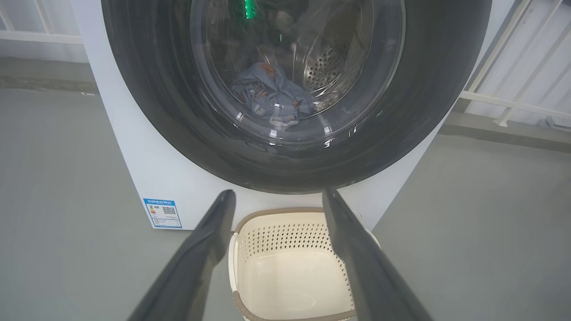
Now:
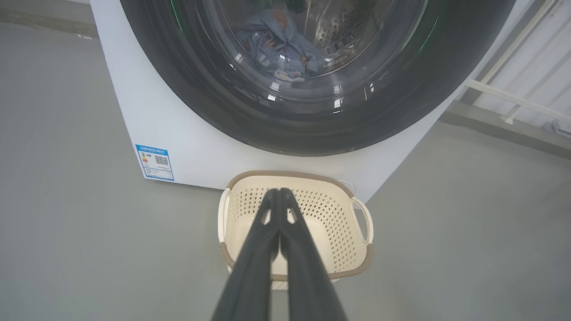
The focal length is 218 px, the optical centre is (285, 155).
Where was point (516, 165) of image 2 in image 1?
[519, 167]
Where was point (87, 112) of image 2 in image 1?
[94, 167]
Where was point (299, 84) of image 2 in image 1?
[293, 127]
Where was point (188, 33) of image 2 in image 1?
[187, 98]
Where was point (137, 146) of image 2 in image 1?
[145, 200]
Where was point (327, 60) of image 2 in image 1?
[316, 103]
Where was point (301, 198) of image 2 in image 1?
[308, 231]
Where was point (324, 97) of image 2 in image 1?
[318, 138]
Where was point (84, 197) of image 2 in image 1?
[95, 254]
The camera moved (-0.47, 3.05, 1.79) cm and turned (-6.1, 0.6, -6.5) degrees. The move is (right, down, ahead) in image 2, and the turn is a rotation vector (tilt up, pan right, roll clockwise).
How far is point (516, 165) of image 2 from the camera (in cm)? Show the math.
Match in image 1: (519, 167)
Lens distortion: too large to triangulate
Estimated depth ≈ 98.7 cm
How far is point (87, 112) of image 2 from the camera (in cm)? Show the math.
Match in image 1: (94, 167)
Lens distortion: too large to triangulate
Estimated depth ≈ 63.4 cm
